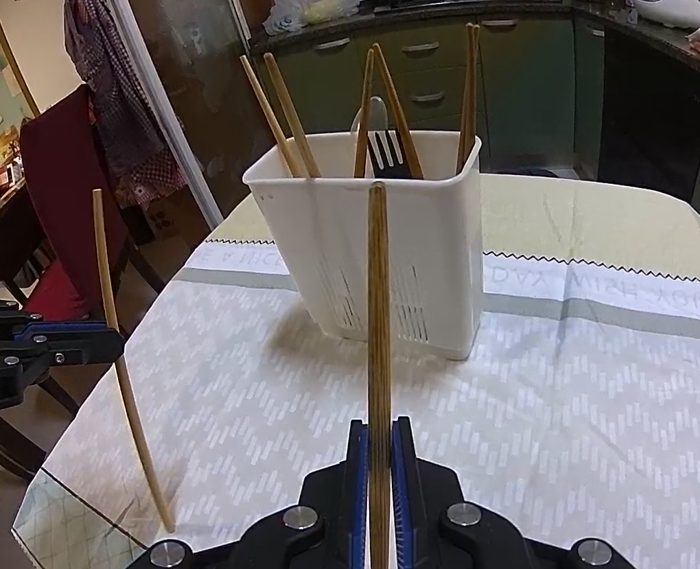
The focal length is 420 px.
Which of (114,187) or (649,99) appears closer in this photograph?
(649,99)

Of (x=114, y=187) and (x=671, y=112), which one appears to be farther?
(x=114, y=187)

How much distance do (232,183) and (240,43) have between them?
668 mm

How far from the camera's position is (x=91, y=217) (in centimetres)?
110.9

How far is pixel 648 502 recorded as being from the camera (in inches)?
7.48

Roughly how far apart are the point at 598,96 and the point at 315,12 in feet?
3.94

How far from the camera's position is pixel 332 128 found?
5.780 feet

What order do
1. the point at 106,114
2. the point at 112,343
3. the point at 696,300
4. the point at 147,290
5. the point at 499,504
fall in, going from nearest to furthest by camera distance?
1. the point at 112,343
2. the point at 499,504
3. the point at 696,300
4. the point at 106,114
5. the point at 147,290

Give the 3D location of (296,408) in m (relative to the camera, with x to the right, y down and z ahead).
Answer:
(-0.042, 0.095, 0.317)

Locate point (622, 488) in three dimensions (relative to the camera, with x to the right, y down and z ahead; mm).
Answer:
(173, 125, 204)

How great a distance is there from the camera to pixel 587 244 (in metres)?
0.37

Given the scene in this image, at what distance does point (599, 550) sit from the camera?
0.186 ft

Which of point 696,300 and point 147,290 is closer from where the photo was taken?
point 696,300

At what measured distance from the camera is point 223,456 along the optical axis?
0.981 ft

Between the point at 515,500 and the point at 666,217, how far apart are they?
0.36 meters

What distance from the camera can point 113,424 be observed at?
1.151ft

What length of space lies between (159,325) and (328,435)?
0.844ft

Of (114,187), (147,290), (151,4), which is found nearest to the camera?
(151,4)

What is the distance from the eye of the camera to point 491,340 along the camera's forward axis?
12.51 inches

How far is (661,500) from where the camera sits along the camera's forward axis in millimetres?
187

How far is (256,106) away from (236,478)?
1.63m

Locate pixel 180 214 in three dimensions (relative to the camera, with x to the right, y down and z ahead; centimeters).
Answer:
(-61.4, -26.5, 144.2)

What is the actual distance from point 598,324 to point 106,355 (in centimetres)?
34.6
